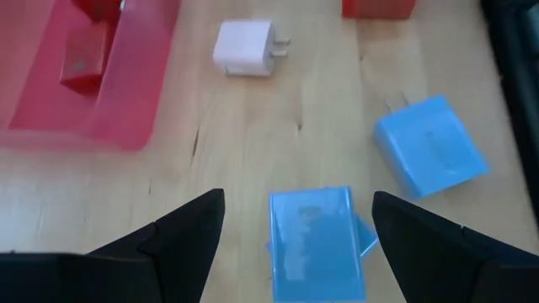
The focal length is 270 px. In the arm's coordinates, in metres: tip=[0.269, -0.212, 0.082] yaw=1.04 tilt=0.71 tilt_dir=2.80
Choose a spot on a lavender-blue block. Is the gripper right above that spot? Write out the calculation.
Lavender-blue block: at (316, 244)
Where the gripper would land: (302, 212)
Gap right in the picture ~ 0.006 m
Gap up in the picture ~ -0.016 m
Picture right, in the arm's axes = (cos(yaw), sin(yaw)) = (cos(1.04), sin(1.04)) = (0.506, 0.862)
Picture up, in the arm's axes = (-sin(yaw), cos(yaw)) = (-0.862, 0.506)
Move = gap right * picture right + gap up * picture up = 0.006 * (0.506, 0.862) + (-0.016) * (-0.862, 0.506) = (0.017, -0.003) m
Target = tip + move = (0.269, -0.212) + (0.017, -0.003) = (0.286, -0.215) m
Length of the move = sqrt(0.017**2 + (-0.003)**2) = 0.017 m
Lined up (within 0.02 m)? 0.017 < 0.02, so yes
